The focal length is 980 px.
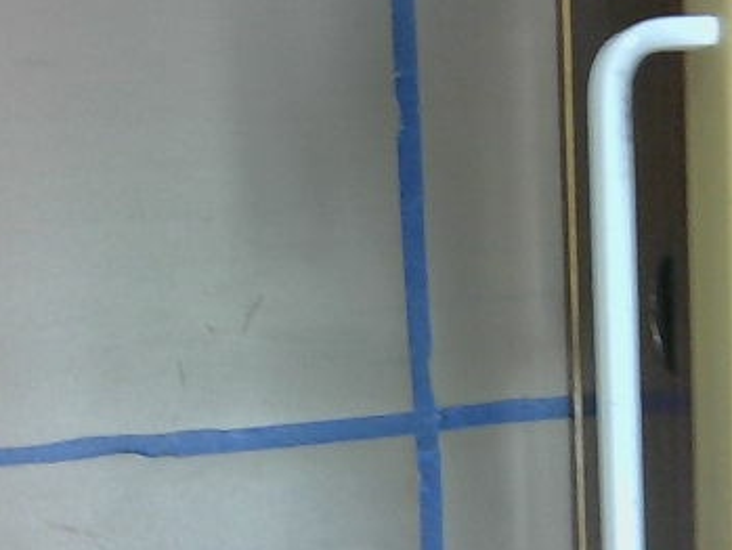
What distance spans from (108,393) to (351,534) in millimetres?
122

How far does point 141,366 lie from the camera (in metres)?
0.416

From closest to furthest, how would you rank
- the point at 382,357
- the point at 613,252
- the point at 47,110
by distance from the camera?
1. the point at 613,252
2. the point at 47,110
3. the point at 382,357

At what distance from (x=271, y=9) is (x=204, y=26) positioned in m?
0.028

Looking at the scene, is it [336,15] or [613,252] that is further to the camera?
[336,15]

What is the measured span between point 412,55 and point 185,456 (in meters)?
0.194

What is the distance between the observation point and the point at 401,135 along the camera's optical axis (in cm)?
41.1

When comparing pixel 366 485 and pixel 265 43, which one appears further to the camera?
pixel 366 485

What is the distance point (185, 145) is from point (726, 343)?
9.21 inches

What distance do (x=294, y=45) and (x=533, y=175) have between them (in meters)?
0.114

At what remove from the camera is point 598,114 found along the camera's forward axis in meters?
0.279

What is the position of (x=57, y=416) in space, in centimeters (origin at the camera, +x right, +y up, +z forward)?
(-12.8, -5.9, 41.6)

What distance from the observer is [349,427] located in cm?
42.7

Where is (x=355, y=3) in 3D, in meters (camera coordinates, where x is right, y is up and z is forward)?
(-0.004, 0.111, 0.401)

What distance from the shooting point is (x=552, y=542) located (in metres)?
0.445

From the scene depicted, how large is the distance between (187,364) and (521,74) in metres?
0.186

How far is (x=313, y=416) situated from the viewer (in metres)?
0.426

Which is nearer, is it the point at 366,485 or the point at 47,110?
the point at 47,110

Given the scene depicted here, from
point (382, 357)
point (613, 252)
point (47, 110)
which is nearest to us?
point (613, 252)

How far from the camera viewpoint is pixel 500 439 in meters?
0.435

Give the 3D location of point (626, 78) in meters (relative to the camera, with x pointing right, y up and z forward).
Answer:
(0.074, 0.056, 0.275)

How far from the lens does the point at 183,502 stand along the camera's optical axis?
0.427 m

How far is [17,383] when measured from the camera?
412 mm
